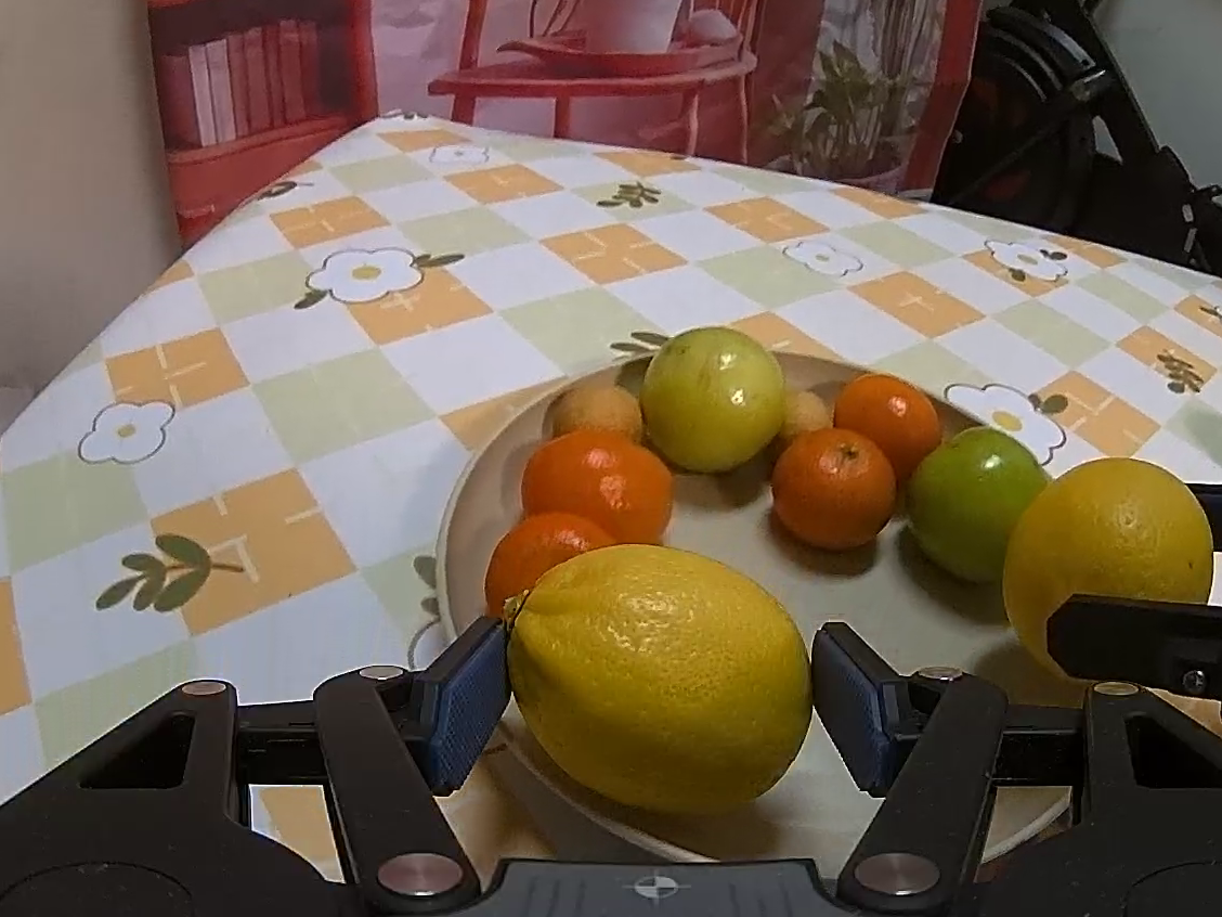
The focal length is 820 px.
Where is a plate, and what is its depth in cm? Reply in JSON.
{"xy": [911, 609], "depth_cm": 23.3}
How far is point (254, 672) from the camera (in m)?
0.195
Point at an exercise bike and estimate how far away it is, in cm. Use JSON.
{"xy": [1026, 159], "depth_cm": 131.2}
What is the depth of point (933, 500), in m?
0.228
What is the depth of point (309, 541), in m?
0.234
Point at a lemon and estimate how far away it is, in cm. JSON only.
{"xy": [659, 672], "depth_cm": 13.0}
